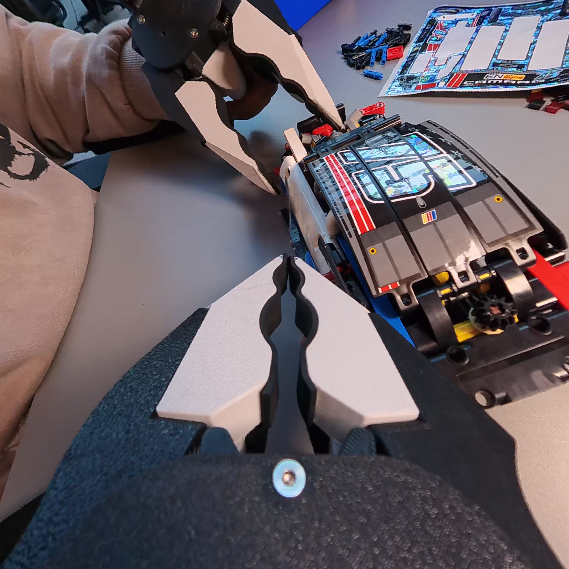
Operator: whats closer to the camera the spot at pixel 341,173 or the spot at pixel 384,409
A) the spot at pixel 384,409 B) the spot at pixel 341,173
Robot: A
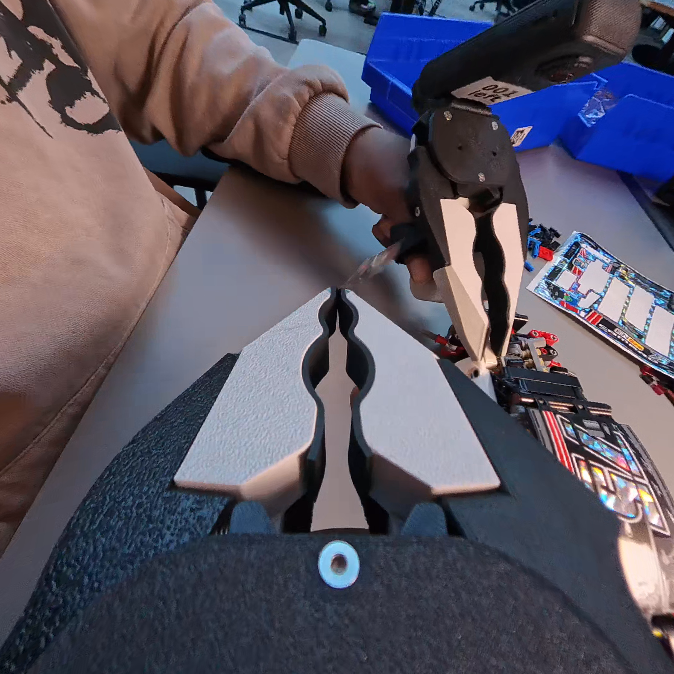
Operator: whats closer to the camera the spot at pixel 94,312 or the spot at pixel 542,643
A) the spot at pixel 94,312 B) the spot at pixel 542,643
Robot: B
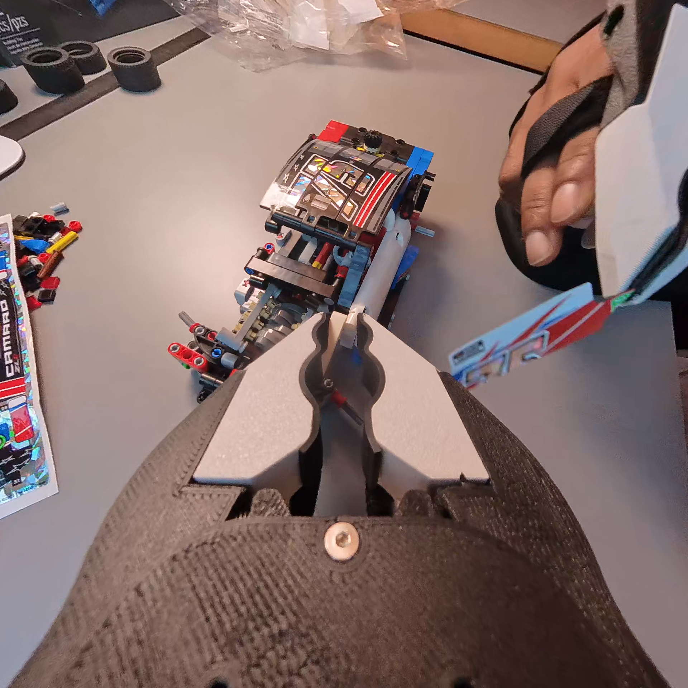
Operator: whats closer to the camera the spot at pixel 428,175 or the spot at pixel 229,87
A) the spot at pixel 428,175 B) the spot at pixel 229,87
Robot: A
